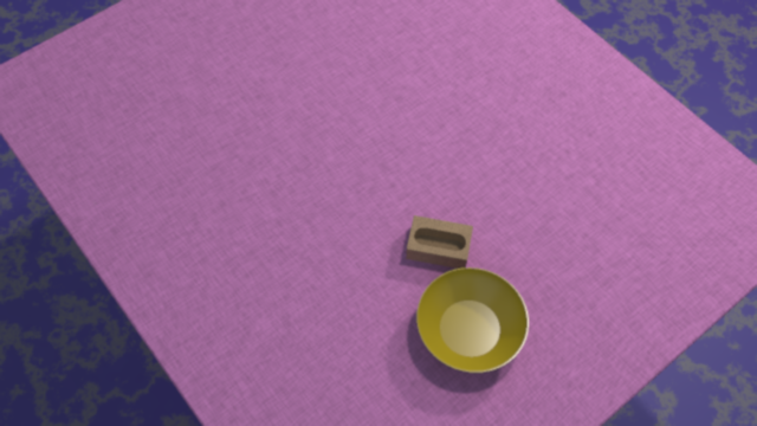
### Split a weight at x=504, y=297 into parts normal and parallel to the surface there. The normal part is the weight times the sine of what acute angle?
Approx. 43°

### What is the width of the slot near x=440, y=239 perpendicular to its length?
Approx. 25 mm

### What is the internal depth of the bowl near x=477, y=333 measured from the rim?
Approx. 32 mm

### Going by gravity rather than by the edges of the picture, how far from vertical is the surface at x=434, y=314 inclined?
Approx. 47°

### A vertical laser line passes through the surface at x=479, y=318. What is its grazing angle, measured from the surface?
Approx. 90°

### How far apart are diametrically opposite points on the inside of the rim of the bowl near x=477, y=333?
Approx. 130 mm

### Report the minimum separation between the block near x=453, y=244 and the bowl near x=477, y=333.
Approx. 16 mm

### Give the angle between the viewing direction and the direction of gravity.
Approx. 29°

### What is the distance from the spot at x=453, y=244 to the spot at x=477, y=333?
Approx. 122 mm

